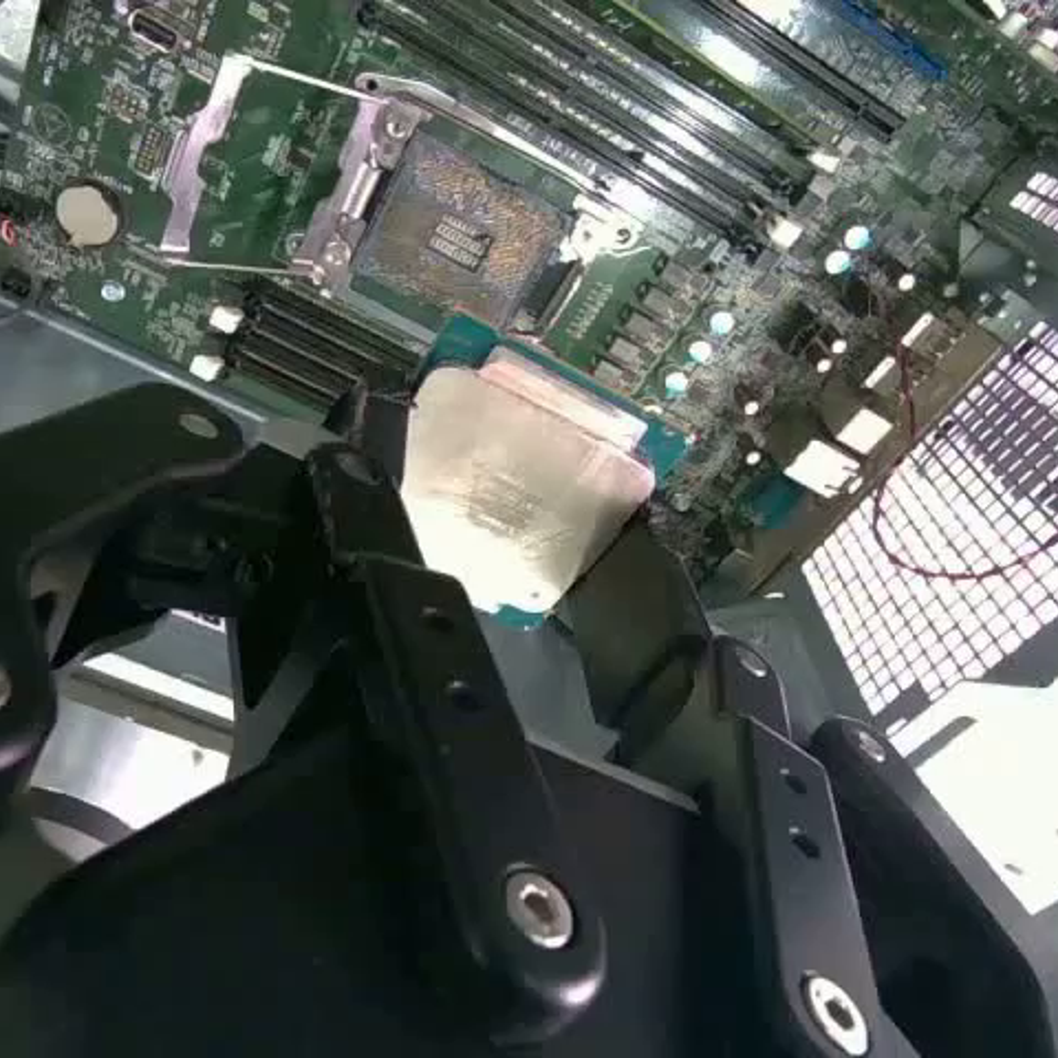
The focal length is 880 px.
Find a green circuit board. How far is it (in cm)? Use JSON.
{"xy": [730, 133], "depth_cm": 27.2}
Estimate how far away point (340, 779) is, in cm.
7.3
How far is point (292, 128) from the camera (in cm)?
27.6
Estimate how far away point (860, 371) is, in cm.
30.9
